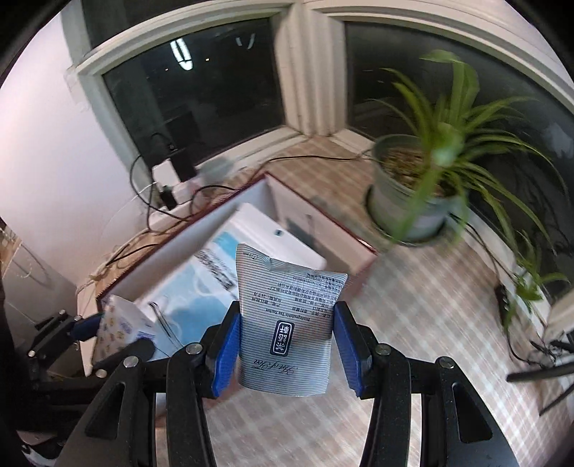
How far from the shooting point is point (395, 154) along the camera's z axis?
0.300 m

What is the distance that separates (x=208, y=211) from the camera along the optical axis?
0.271m

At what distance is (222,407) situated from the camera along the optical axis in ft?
0.724

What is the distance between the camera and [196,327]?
0.188m

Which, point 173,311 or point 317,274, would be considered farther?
point 173,311

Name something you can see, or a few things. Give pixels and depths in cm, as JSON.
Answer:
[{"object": "striped tea sachet", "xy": [287, 323], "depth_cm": 10.9}]

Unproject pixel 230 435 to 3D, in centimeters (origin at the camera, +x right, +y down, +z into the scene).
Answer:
(-7.1, 23.3, 19.8)

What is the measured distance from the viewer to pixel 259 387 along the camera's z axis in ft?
0.337

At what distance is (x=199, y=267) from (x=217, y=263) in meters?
0.021

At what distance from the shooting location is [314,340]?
0.110 m

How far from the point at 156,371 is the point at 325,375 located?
0.086 meters

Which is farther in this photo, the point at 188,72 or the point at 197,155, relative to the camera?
the point at 197,155

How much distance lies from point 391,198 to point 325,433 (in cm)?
30.7

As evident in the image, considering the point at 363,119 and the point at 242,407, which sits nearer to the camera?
the point at 242,407

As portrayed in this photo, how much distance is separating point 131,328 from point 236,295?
10.7 cm

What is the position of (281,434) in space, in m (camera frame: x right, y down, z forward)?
(-0.007, 0.221, 0.197)

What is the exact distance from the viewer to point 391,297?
276 mm

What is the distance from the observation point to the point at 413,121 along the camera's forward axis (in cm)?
31.8
